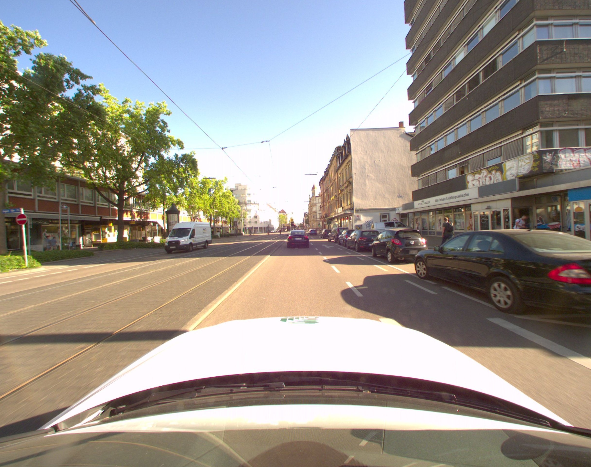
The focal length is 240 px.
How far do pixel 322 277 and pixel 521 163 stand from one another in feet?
49.8

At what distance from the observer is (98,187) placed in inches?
1154

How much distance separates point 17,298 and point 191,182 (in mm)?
43998

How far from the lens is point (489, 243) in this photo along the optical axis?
15.7 ft

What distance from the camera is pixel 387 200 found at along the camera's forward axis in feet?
111

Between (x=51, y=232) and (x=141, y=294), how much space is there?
30.7m

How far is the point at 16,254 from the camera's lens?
50.0 feet

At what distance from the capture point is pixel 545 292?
3.55 metres

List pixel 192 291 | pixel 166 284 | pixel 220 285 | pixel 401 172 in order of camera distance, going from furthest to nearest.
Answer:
pixel 401 172 → pixel 166 284 → pixel 220 285 → pixel 192 291

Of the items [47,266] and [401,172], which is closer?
[47,266]

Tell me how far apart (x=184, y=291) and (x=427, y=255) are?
688 centimetres

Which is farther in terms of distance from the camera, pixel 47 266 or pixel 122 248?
pixel 122 248

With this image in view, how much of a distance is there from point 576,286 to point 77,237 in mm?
39466

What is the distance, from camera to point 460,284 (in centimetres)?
542

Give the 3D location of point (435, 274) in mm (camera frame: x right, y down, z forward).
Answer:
(4088, 1167, 6919)

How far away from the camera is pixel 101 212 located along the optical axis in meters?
29.7

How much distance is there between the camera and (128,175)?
79.1 ft

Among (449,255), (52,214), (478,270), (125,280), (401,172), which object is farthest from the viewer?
(401,172)

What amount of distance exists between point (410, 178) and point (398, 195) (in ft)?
9.74

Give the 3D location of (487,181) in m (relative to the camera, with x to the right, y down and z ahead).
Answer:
(13.73, -3.65, 16.75)

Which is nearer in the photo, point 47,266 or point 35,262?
point 35,262

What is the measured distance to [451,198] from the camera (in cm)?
1981

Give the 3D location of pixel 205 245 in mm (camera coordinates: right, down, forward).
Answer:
(-9088, 1147, 24200)
